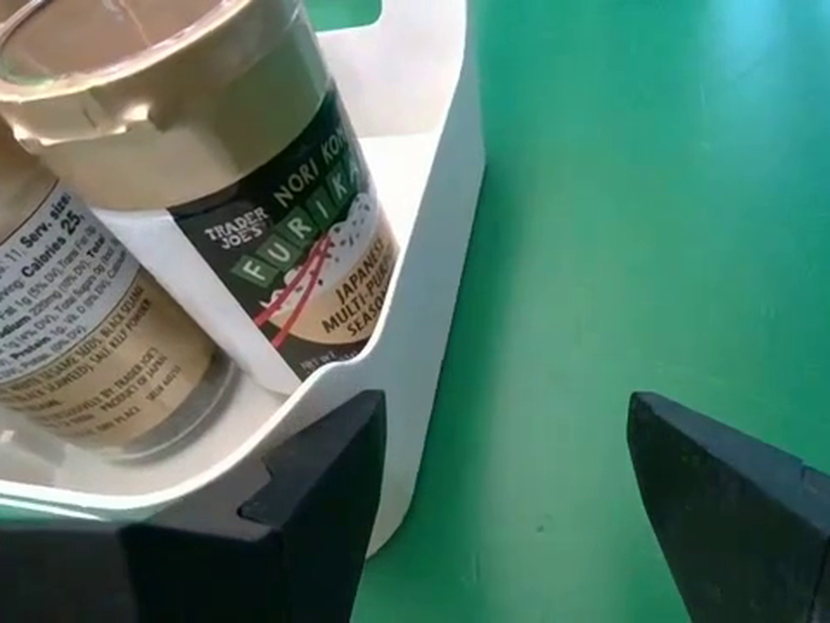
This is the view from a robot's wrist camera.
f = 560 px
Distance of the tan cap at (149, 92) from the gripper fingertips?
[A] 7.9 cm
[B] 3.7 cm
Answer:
[A] 7.9 cm
